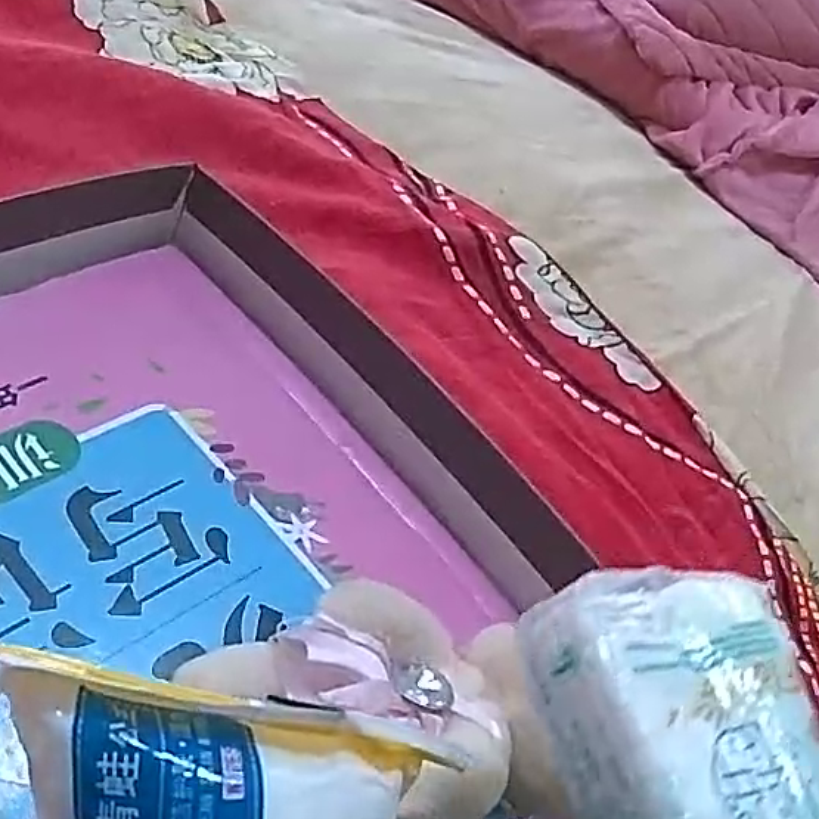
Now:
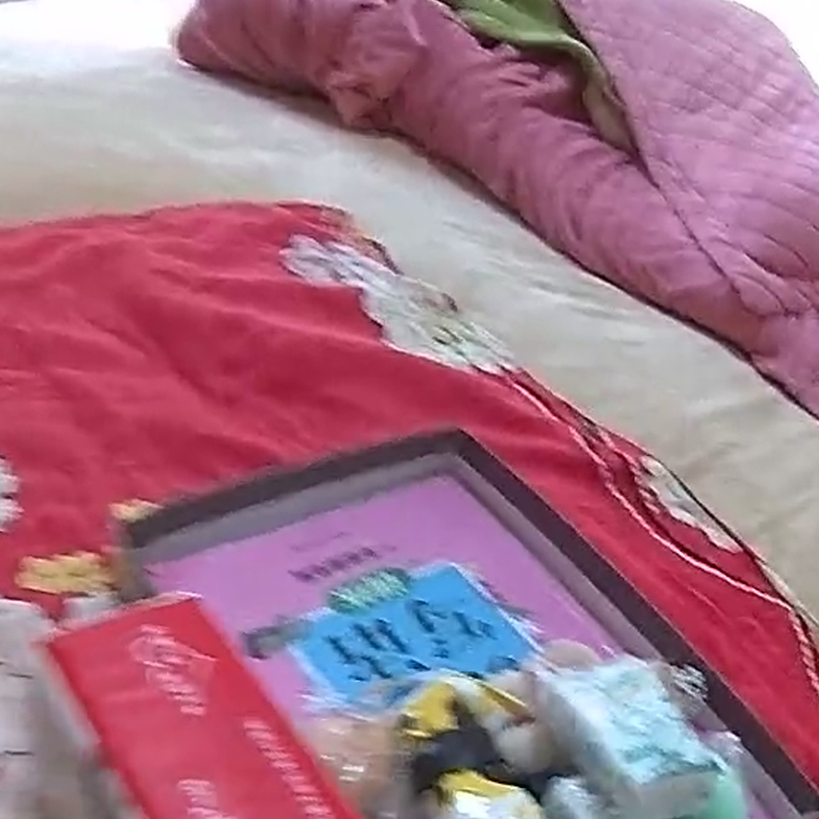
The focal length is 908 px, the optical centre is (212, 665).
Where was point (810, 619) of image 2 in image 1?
[768, 509]
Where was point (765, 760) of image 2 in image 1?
hidden
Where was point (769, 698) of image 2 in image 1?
hidden
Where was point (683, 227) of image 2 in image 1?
out of view
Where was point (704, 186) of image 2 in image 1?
out of view
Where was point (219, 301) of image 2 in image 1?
out of view
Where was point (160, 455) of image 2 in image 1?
out of view
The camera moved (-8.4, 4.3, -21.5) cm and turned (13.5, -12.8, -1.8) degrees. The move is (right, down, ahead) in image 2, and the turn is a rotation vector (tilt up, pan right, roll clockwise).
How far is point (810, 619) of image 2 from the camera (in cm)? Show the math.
Same point in image 1: (768, 509)
Lens distortion: too large to triangulate
Depth ≈ 46.5 cm
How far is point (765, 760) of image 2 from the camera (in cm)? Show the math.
Same point in image 1: hidden, so can't triangulate
Depth ≈ 38.4 cm
